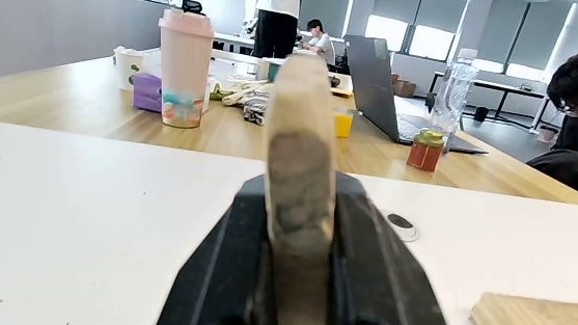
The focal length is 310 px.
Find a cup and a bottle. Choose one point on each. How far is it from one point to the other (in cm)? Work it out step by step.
Cup: at (187, 34), depth ≈ 50.0 cm
Bottle: at (459, 77), depth ≈ 62.6 cm
Offset in the image plane ≈ 50.0 cm
Depth offset = 62.6 - 50.0 = 12.6 cm
Distance = √(offset in the image plane² + depth offset²) = √(50.0² + 12.6²) = 51.6 cm
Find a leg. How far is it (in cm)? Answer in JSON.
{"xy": [574, 169], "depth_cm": 81.5}
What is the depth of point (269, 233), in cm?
6.5
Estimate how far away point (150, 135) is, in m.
0.46
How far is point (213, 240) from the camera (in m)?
0.06
